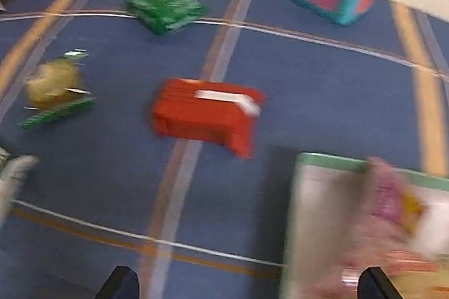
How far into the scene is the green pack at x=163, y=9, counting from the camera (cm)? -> 27.7 cm
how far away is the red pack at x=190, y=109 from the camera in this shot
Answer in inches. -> 9.0 in
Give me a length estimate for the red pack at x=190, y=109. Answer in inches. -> 3.0 in
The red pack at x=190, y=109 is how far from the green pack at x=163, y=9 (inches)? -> 5.2 in
